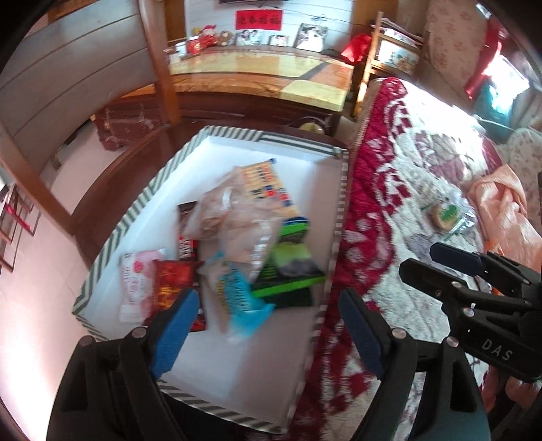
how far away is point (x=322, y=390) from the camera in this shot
Point (x=322, y=390) sits about 0.149m away.
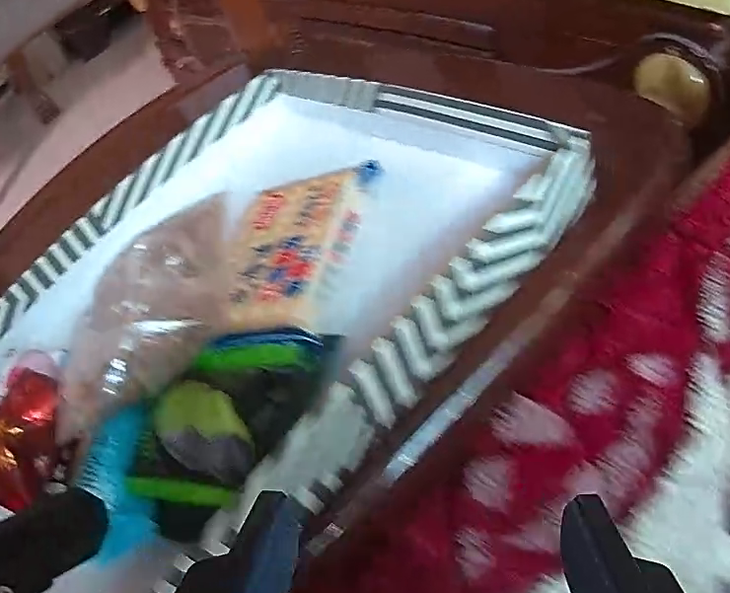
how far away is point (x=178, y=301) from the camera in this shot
Point (x=178, y=301) sits about 0.208m away.
